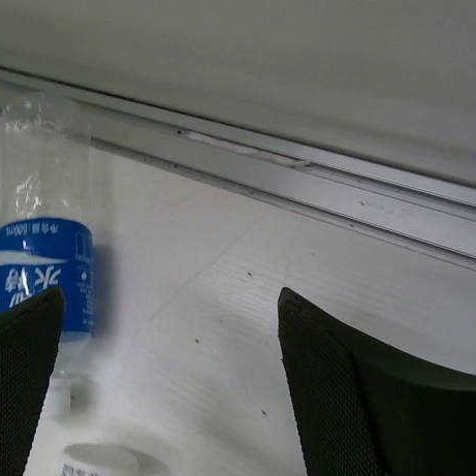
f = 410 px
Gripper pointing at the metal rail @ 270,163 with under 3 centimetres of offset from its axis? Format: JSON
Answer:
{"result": false}
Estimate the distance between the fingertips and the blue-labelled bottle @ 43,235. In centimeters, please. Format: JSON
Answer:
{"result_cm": 11.0}
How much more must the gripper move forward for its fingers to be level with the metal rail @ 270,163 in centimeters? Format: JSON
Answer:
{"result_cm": 13.8}
